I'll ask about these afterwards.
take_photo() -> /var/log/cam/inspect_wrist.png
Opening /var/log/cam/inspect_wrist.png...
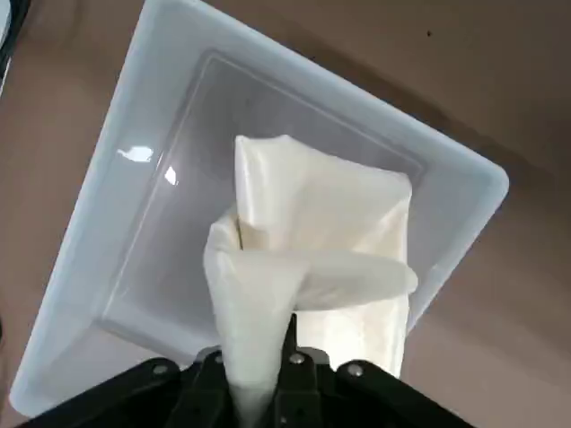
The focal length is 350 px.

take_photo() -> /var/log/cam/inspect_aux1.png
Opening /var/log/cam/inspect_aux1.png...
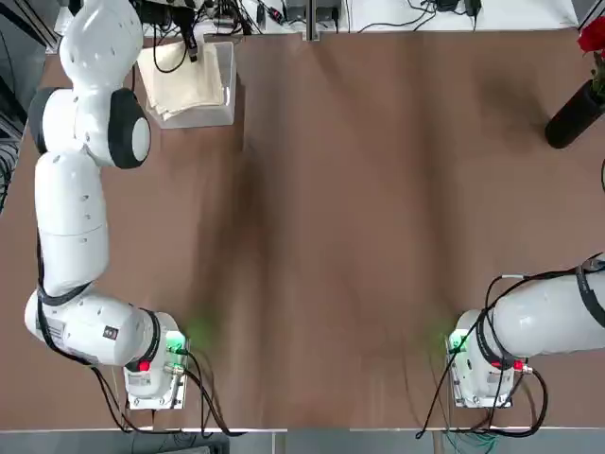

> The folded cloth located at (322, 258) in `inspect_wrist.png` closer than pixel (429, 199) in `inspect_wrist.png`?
Yes
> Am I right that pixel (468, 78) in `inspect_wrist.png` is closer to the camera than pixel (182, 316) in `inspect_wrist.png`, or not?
Yes
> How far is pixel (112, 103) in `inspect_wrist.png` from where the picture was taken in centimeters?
21.4
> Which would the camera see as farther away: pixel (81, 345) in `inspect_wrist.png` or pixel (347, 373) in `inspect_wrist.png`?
pixel (81, 345) in `inspect_wrist.png`
